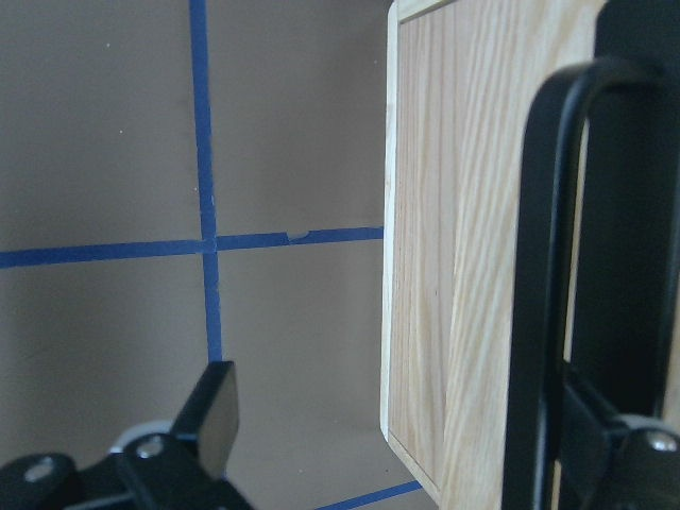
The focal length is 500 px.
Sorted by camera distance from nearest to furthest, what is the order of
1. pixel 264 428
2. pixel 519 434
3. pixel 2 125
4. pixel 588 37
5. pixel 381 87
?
pixel 519 434
pixel 588 37
pixel 2 125
pixel 381 87
pixel 264 428

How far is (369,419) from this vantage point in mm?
421

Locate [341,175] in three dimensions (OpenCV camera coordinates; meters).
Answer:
(-0.005, -0.057, 0.363)

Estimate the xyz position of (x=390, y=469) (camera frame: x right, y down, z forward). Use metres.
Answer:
(0.037, 0.191, 0.441)

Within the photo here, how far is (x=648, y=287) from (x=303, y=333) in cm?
27.9

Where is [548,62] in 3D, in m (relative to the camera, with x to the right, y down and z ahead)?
(0.085, -0.082, 0.211)

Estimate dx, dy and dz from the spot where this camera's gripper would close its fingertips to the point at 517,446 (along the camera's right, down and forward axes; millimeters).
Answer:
(34, 14, -25)

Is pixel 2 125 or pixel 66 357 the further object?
pixel 66 357

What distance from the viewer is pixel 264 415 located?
0.38 metres

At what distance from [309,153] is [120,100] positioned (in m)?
0.12

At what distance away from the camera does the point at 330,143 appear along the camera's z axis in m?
0.35

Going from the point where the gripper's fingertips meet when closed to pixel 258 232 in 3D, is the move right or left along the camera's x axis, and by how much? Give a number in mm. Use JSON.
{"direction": "left", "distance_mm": 75}

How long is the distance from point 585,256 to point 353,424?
1.029ft

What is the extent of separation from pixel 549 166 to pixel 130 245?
276 millimetres

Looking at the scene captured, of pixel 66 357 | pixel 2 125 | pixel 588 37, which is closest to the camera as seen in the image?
pixel 588 37

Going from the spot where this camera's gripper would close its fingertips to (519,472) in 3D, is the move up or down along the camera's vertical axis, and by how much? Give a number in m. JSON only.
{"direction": "down", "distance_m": 0.021}

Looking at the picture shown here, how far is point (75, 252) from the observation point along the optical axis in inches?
12.17

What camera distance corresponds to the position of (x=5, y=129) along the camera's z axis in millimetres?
281

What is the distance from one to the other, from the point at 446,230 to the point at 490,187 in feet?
0.16

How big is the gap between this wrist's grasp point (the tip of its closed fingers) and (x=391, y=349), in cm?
23.3

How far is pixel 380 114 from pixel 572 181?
0.26 meters

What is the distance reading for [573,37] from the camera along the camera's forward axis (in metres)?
0.20

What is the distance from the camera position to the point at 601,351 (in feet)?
0.46

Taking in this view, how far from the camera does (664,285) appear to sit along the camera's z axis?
0.13 m

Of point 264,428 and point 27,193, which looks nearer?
point 27,193

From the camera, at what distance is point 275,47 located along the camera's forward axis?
32.6cm

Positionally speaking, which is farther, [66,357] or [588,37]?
[66,357]
